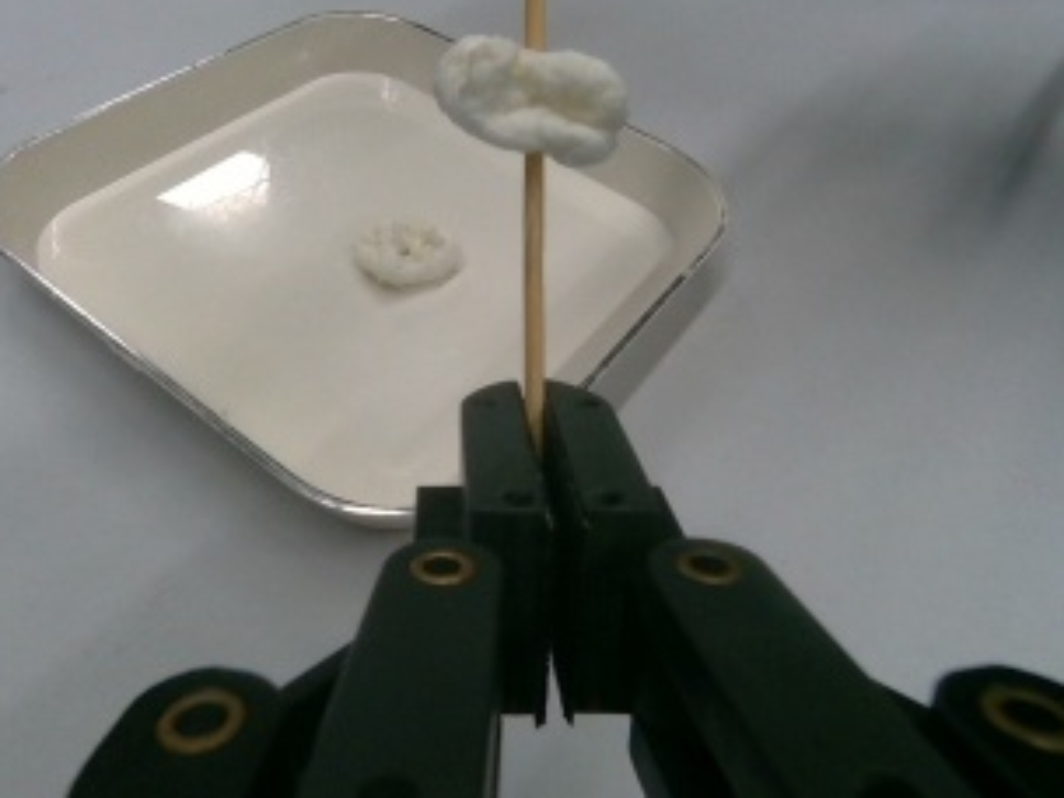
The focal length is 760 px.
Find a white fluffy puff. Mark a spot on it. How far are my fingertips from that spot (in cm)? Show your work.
Where the fingertips would meet: at (513, 453), depth ≈ 11.4 cm
White fluffy puff: at (533, 99), depth ≈ 11.4 cm
Ahead = object depth - fingertip depth = 11.4 - 11.4 = 0.0 cm
Right of the fingertips ≈ 0.3 cm
Down from the fingertips ≈ -5.3 cm
Total distance = √(ahead² + right² + down²) = √(0.0² + 0.3² + (-5.3)²) = 5.3 cm
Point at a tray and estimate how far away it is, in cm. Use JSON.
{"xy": [183, 211], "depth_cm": 20.7}
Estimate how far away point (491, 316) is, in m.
0.19
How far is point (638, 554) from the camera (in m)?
0.07
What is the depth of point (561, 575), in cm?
7.7
